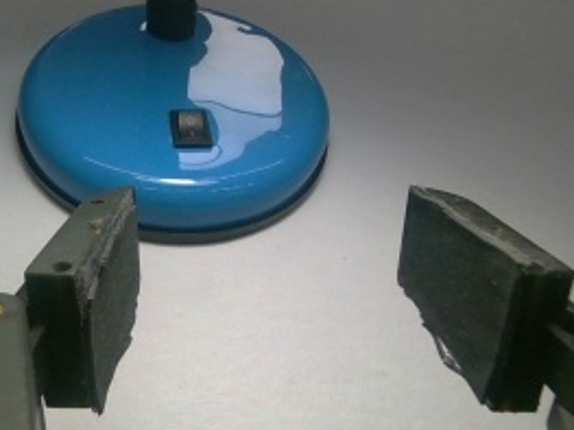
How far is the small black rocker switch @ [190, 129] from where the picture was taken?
The small black rocker switch @ [190, 129] sits about 18.4cm away.

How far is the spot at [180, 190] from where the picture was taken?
The spot at [180, 190] sits about 17.1cm away.

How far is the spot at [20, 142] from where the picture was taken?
The spot at [20, 142] sits about 18.5cm away.

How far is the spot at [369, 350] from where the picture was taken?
The spot at [369, 350] sits about 17.0cm away.

